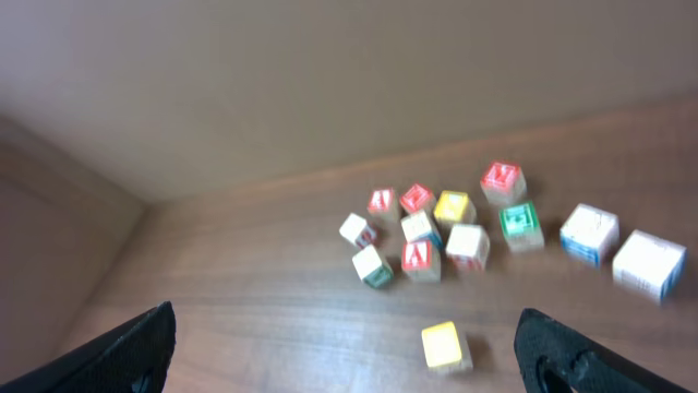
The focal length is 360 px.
1. If the white cube at <650, 258> slides right in the image, does the sideways gap between it and the yellow cube at <447, 360> get smaller?
A) yes
B) no
B
2. If rows were numbered upward starting from the bottom edge, which of the white cube at <650, 258> or the yellow cube at <447, 360> would be in a lower-numbered row?
A) the yellow cube
B) the white cube
A
3. To shrink the gap between the white cube at <650, 258> and the red-lettered cube at <420, 257>, which way in the picture should the white cube at <650, 258> be slid, right or left?
A) left
B) right
A
4. If a banner gradually covered the image from the top down, which of the red-lettered cube at <420, 257> or the yellow cube at <447, 360> would be hidden first?
A) the red-lettered cube
B) the yellow cube
A
